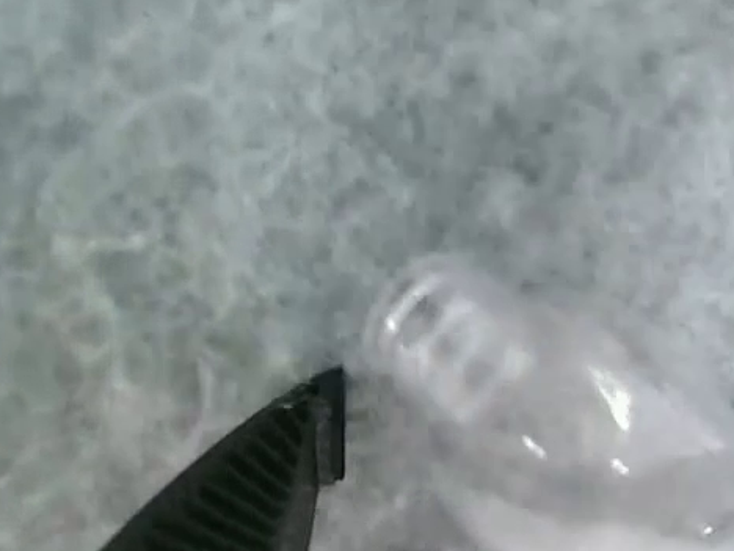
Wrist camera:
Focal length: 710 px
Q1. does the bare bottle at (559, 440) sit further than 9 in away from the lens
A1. nope

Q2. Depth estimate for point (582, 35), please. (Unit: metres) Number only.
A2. 0.103

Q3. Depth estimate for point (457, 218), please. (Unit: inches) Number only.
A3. 4.5

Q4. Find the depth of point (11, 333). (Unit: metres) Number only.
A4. 0.110

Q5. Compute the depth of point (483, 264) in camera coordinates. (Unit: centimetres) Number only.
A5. 11.8

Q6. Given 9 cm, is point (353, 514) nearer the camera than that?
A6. nope

